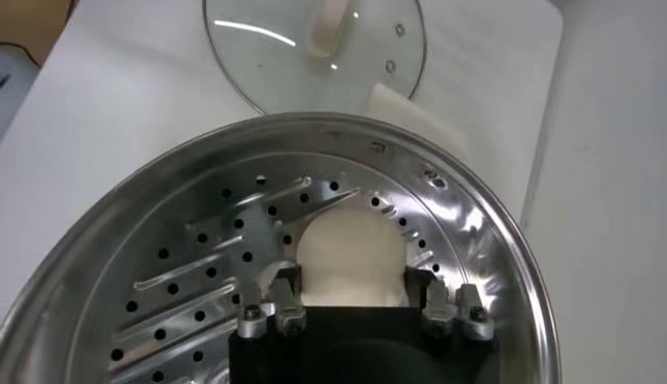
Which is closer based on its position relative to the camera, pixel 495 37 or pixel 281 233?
pixel 281 233

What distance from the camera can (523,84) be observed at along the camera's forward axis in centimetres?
52.7

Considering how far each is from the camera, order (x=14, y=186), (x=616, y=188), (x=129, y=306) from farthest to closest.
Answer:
1. (x=616, y=188)
2. (x=14, y=186)
3. (x=129, y=306)

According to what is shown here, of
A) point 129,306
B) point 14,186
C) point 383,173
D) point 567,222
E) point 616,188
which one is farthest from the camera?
point 567,222

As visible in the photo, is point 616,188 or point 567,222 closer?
point 616,188

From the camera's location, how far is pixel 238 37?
0.396 meters

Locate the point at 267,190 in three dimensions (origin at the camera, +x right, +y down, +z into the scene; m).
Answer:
(-0.049, -0.004, 0.241)

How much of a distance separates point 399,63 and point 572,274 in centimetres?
34.0

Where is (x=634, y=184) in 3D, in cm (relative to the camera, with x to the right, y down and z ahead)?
(33.5, -1.3, 38.6)

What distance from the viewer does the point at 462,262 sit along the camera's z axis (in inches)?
10.47

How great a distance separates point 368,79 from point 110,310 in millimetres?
365

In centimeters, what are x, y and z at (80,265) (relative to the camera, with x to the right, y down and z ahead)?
(-12.2, 3.3, 16.3)

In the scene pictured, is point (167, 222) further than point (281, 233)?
No

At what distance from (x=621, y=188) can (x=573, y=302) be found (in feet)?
0.469

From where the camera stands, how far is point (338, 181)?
0.256m

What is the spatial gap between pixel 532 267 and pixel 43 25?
1.230m

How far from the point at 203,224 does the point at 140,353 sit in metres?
0.084

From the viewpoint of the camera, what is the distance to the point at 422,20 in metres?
0.476

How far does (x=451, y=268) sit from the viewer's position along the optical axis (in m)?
0.271

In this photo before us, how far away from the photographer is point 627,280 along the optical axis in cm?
35.7

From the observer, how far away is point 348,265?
0.234 m

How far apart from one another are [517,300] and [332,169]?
0.152 metres

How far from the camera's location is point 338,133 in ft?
0.644
